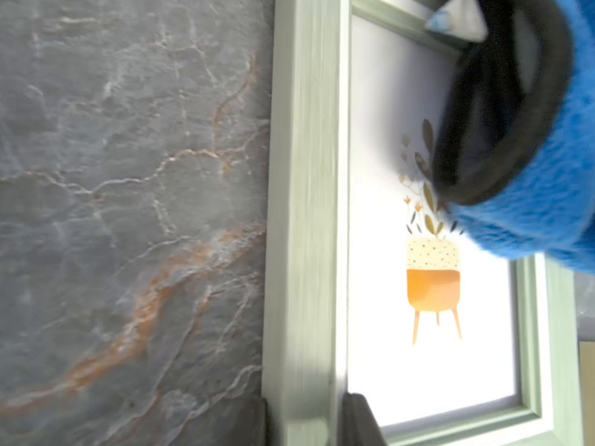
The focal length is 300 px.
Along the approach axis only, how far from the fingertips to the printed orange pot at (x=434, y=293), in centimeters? 4.3 cm
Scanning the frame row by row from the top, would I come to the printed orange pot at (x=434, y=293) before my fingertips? yes
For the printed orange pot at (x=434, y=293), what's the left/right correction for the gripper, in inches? 2.4 in to the right
